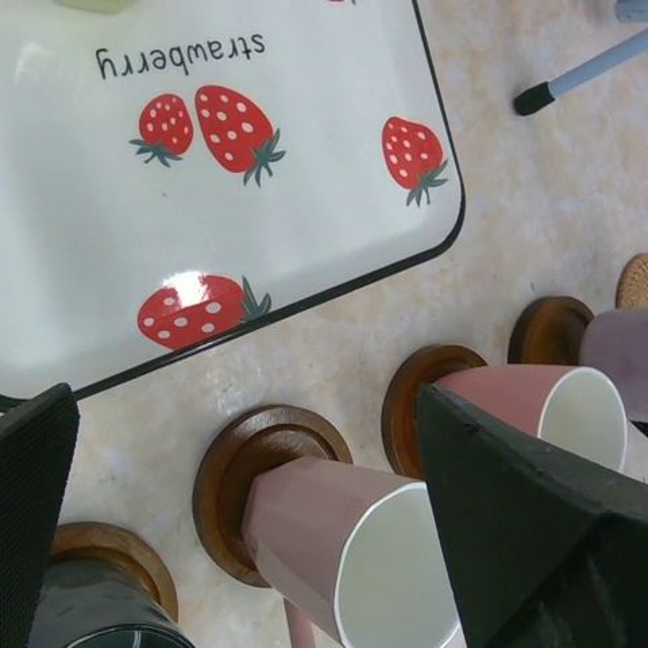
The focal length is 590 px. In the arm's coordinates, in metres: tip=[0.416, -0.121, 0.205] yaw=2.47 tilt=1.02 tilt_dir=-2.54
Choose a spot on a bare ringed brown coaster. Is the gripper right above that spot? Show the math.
Bare ringed brown coaster: pixel (87, 540)
Going straight down, the gripper lands at: (101, 385)
Gap right in the picture ≈ -0.004 m
Gap up in the picture ≈ -0.081 m
Picture right, in the arm's axes = (cos(yaw), sin(yaw)) = (cos(2.47), sin(2.47)) = (-0.783, 0.622)
Picture up, in the arm's axes = (-sin(yaw), cos(yaw)) = (-0.622, -0.783)
Move = gap right × picture right + gap up × picture up = -0.004 × (-0.783, 0.622) + (-0.081) × (-0.622, -0.783) = (0.054, 0.061) m
New position = tip + move = (0.416, -0.121) + (0.054, 0.061) = (0.470, -0.060) m
Length of the move = √(0.054² + 0.061²) = 0.081 m
Lined up (within 0.02 m)? 0.081 ≥ 0.02, so no
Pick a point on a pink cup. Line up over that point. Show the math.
Pink cup: pixel (342, 539)
Going straight down, the gripper lands at: (101, 385)
Gap right in the picture ≈ 0.080 m
Gap up in the picture ≈ -0.063 m
Picture right, in the arm's axes = (cos(yaw), sin(yaw)) = (cos(2.47), sin(2.47)) = (-0.783, 0.622)
Picture up, in the arm's axes = (-sin(yaw), cos(yaw)) = (-0.622, -0.783)
Move = gap right × picture right + gap up × picture up = 0.080 × (-0.783, 0.622) + (-0.063) × (-0.622, -0.783) = (-0.023, 0.099) m
New position = tip + move = (0.416, -0.121) + (-0.023, 0.099) = (0.393, -0.022) m
Length of the move = √((-0.023)² + 0.099²) = 0.102 m
Lined up already (within 0.02 m)? 0.102 ≥ 0.02, so no
